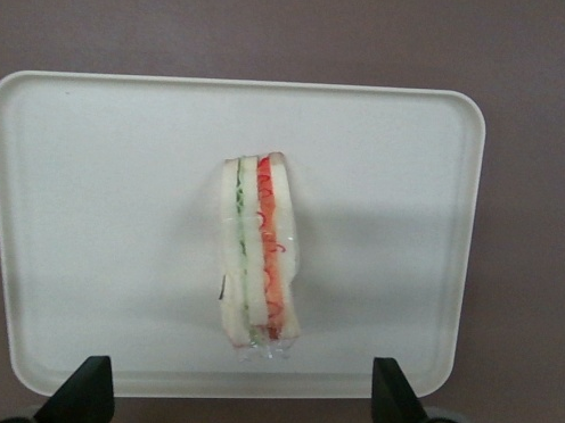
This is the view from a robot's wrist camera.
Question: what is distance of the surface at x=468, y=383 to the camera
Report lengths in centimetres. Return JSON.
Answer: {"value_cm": 40.0}

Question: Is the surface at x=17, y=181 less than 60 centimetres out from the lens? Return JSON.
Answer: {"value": true}

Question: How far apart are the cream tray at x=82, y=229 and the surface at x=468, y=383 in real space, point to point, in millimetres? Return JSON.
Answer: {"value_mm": 364}

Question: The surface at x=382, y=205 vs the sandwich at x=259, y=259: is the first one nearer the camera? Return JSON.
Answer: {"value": false}

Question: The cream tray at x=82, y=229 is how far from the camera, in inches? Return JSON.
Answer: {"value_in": 13.8}

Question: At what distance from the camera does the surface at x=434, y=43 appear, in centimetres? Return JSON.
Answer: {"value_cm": 34.2}

